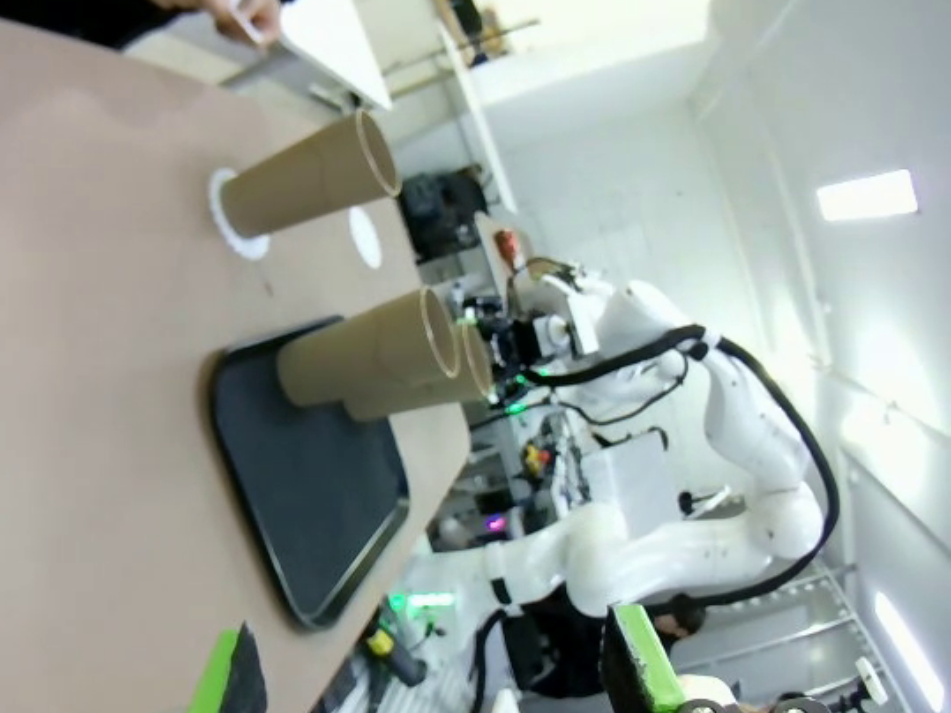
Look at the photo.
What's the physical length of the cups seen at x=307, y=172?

170 millimeters.

